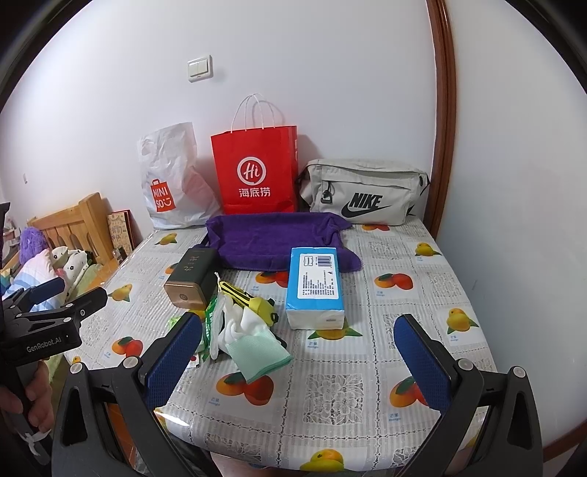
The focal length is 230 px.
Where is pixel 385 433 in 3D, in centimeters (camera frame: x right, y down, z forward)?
(11.3, 23.7, 20.3)

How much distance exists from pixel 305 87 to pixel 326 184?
1.065 feet

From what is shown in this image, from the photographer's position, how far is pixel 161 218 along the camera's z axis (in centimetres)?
63.5

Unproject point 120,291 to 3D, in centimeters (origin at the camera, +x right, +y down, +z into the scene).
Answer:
(-44.3, 10.3, 42.8)

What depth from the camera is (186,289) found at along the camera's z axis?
1.208 ft

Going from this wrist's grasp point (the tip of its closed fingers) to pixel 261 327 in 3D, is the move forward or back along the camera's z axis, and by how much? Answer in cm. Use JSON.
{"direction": "forward", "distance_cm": 16.3}

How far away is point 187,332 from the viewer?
0.089 m

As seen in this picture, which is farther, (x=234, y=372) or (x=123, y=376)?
(x=234, y=372)

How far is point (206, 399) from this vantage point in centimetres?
24.9

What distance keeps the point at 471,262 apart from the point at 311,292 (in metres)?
0.526

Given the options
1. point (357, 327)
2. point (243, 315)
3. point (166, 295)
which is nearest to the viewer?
point (243, 315)

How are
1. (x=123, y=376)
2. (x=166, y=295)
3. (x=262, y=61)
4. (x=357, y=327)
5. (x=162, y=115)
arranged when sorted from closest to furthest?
1. (x=123, y=376)
2. (x=357, y=327)
3. (x=166, y=295)
4. (x=262, y=61)
5. (x=162, y=115)

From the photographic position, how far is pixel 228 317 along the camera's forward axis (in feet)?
0.933

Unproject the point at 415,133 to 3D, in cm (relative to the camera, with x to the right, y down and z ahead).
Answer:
(39.4, -39.0, 61.2)

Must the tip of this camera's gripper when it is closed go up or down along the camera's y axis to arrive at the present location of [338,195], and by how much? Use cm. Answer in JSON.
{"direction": "up", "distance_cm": 18.8}

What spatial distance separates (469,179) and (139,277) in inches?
37.92

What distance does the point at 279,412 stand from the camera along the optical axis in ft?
0.788

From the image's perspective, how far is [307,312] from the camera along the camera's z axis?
33.0 centimetres

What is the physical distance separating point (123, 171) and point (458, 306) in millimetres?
1229

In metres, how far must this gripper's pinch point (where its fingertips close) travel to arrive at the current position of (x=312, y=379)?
0.213

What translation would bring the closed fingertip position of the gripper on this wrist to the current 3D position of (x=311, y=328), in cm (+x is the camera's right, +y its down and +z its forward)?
(2.1, 9.3, 22.6)

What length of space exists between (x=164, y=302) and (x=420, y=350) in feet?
1.563

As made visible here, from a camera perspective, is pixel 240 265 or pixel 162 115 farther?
pixel 162 115

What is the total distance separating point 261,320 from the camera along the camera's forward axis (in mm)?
294

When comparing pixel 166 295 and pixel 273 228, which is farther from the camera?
pixel 273 228

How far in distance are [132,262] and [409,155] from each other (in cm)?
93.6

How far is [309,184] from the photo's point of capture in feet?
2.137
